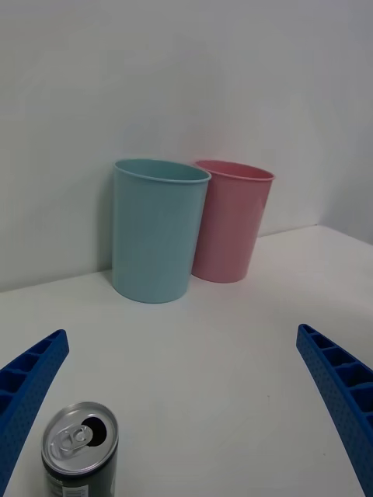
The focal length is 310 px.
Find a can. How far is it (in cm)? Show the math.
Pixel: (81, 450)
Endpoints: (42, 449), (117, 449)
Size in the image = 117 - 42 = 75 px
True size ≈ 5.0 cm
Distance from the camera = focal length * true size / size in the image = 310 * 5.0 / 75 = 20.7 cm
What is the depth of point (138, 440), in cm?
31.3
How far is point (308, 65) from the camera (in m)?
0.722
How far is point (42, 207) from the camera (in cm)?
49.9
